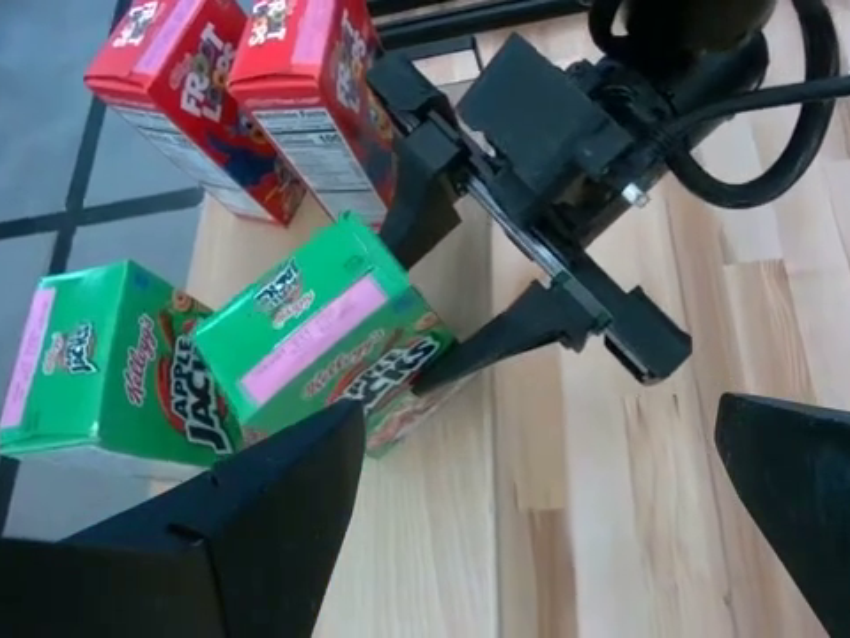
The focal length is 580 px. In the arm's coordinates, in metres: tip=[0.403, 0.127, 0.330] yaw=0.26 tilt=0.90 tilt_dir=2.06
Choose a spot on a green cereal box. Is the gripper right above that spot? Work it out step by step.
Green cereal box: at (328, 335)
Going straight down, the gripper lands at: (639, 585)
Error right in the image ≈ -0.077 m
Error up in the image ≈ 0.053 m
Image right, in the arm's axes = (cos(yaw), sin(yaw)) = (cos(0.26), sin(0.26)) = (0.966, 0.257)
Image up, in the arm's axes = (-sin(yaw), cos(yaw)) = (-0.257, 0.966)
Move = error right × image right + error up × image up = -0.077 × (0.966, 0.257) + 0.053 × (-0.257, 0.966) = (-0.088, 0.031) m
Target = tip + move = (0.403, 0.127) + (-0.088, 0.031) = (0.315, 0.158) m
Length of the move = √((-0.088)² + 0.031²) = 0.093 m
Lined up (within 0.02 m)? 0.093 ≥ 0.02, so no
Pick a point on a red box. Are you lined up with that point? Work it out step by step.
Red box: at (163, 61)
Going straight down, the gripper lands at: (639, 585)
Error right in the image ≈ -0.172 m
Error up in the image ≈ 0.202 m
Image right, in the arm's axes = (cos(yaw), sin(yaw)) = (cos(0.26), sin(0.26)) = (0.966, 0.257)
Image up, in the arm's axes = (-sin(yaw), cos(yaw)) = (-0.257, 0.966)
Move = error right × image right + error up × image up = -0.172 × (0.966, 0.257) + 0.202 × (-0.257, 0.966) = (-0.218, 0.151) m
Target = tip + move = (0.403, 0.127) + (-0.218, 0.151) = (0.185, 0.278) m
Length of the move = √((-0.218)² + 0.151²) = 0.265 m
Lined up (within 0.02 m)? 0.265 ≥ 0.02, so no
